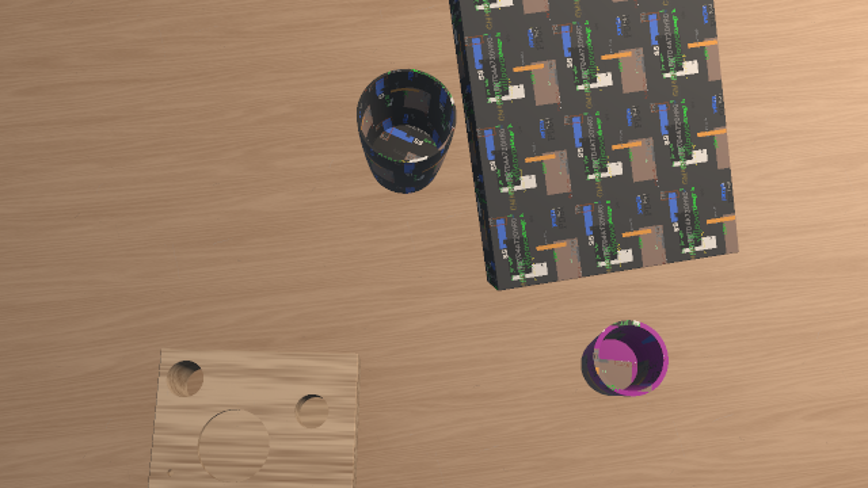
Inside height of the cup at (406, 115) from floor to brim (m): 0.08m
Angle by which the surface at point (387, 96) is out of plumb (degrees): 3 degrees
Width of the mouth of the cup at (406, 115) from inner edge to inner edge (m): 0.06m
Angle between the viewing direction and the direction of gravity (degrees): 14 degrees
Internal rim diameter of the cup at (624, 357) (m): 0.04m
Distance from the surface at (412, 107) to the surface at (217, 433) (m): 0.26m
